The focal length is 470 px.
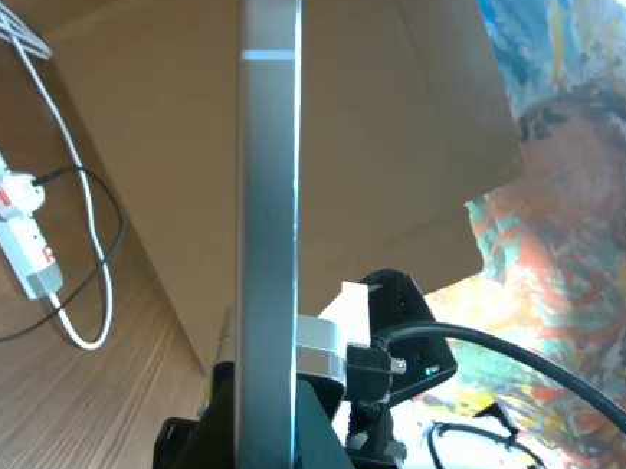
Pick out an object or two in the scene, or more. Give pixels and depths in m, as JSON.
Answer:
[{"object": "phone", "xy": [271, 151], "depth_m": 0.064}]

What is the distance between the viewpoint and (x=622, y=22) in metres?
2.516

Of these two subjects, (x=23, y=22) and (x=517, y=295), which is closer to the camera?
(x=23, y=22)

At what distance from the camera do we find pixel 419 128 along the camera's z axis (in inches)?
36.80

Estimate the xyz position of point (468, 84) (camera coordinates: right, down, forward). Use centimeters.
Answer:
(29.4, -28.8, 92.2)

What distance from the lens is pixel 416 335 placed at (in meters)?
0.239

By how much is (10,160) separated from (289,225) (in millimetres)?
677

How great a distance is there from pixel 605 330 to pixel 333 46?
2819 millimetres

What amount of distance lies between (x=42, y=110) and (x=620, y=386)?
346.4 cm

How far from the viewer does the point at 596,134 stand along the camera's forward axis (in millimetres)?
2644

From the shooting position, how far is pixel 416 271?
1007 mm

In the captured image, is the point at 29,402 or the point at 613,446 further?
the point at 613,446

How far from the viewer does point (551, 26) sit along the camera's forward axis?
98.09 inches

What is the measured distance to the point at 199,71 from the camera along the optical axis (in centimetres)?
87.6

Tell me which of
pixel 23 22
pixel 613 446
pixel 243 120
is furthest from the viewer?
pixel 613 446

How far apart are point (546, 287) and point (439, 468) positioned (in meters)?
2.786

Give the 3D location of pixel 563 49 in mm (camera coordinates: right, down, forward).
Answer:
(1282, -953, 2523)

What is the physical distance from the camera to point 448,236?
99.5 centimetres
